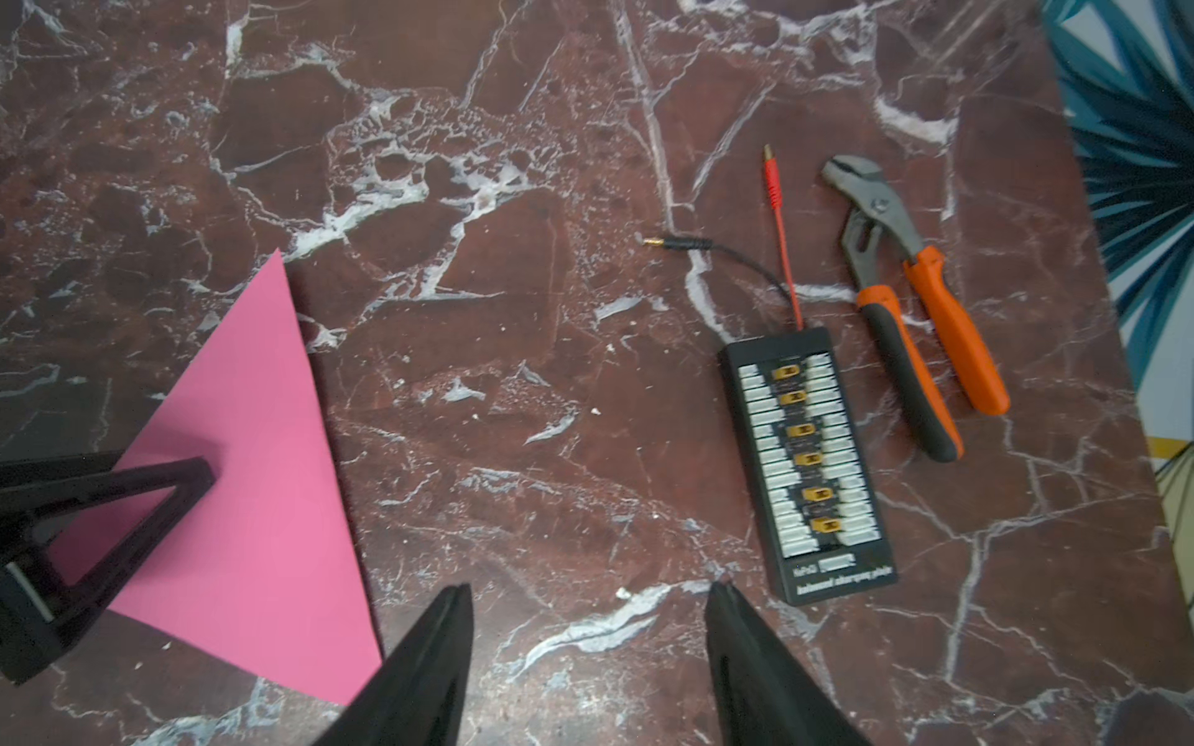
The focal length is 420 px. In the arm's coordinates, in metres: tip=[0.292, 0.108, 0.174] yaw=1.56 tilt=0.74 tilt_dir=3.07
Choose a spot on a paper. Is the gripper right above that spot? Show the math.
Paper: pixel (250, 584)
Going straight down, the gripper lands at: (572, 536)
Gap right in the image ~ -0.183 m
Gap up in the image ~ -0.026 m
Image right, in the arm's axes = (cos(yaw), sin(yaw)) = (cos(1.56), sin(1.56)) = (0.011, 1.000)
Image up, in the arm's axes = (-sin(yaw), cos(yaw)) = (-1.000, 0.011)
Move = gap right * image right + gap up * image up = -0.183 * (0.011, 1.000) + (-0.026) * (-1.000, 0.011) = (0.024, -0.183) m
Target = tip + move = (0.292, 0.108) + (0.024, -0.183) = (0.316, -0.075) m
Distance to move = sqrt(0.024**2 + (-0.183)**2) = 0.185 m
Lined up (within 0.02 m)? 0.185 >= 0.02, so no
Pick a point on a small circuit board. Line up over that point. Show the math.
Small circuit board: pixel (827, 547)
Going straight down, the gripper lands at: (572, 536)
Gap right in the image ~ 0.145 m
Gap up in the image ~ -0.003 m
Image right, in the arm's axes = (cos(yaw), sin(yaw)) = (cos(1.56), sin(1.56)) = (0.011, 1.000)
Image up, in the arm's axes = (-sin(yaw), cos(yaw)) = (-1.000, 0.011)
Move = gap right * image right + gap up * image up = 0.145 * (0.011, 1.000) + (-0.003) * (-1.000, 0.011) = (0.005, 0.145) m
Target = tip + move = (0.292, 0.108) + (0.005, 0.145) = (0.297, 0.253) m
Distance to move = sqrt(0.005**2 + 0.145**2) = 0.145 m
Lined up before moving (within 0.02 m)? 0.145 >= 0.02, so no
